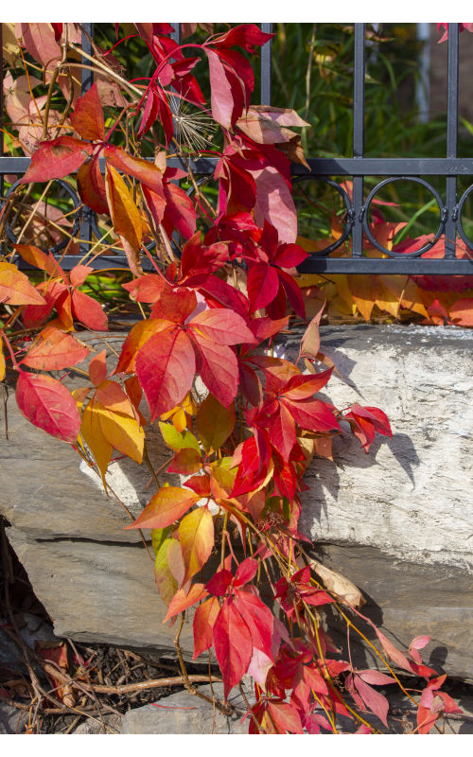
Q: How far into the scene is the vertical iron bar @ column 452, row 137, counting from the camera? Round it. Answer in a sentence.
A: In this image, the depth of the vertical iron bar @ column 452, row 137 is roughly 117 cm.
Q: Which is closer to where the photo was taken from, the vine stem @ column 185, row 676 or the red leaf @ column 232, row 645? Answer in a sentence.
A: Between the red leaf @ column 232, row 645 and the vine stem @ column 185, row 676, the nearer to the camera turns out to be the red leaf.
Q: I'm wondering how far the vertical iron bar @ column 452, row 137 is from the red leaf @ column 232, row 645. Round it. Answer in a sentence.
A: From the red leaf @ column 232, row 645 to the vertical iron bar @ column 452, row 137 it is 67 cm.
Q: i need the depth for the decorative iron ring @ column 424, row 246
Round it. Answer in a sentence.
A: The distance from the camera to the decorative iron ring @ column 424, row 246 is 117 cm.
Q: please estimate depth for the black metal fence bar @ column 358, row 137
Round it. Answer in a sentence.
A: The image puts the black metal fence bar @ column 358, row 137 at a depth of 118 cm.
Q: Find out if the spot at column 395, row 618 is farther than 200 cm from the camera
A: No.
